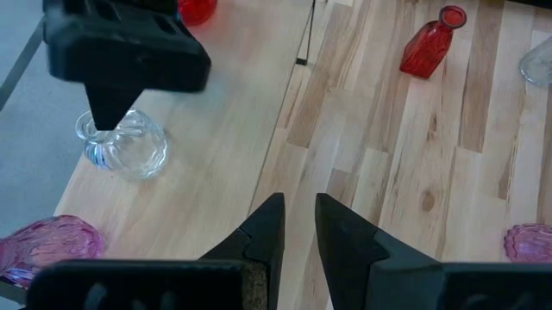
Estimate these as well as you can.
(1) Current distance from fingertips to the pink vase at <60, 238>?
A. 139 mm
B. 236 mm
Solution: B
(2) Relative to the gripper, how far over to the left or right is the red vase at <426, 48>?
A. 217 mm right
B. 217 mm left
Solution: A
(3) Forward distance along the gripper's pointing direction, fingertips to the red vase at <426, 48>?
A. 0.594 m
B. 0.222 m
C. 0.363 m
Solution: C
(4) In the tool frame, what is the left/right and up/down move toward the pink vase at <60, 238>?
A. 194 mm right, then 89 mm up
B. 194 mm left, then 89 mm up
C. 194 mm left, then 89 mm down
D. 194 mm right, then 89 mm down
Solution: C
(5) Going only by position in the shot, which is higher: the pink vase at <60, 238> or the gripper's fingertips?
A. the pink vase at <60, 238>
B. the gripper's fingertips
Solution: B
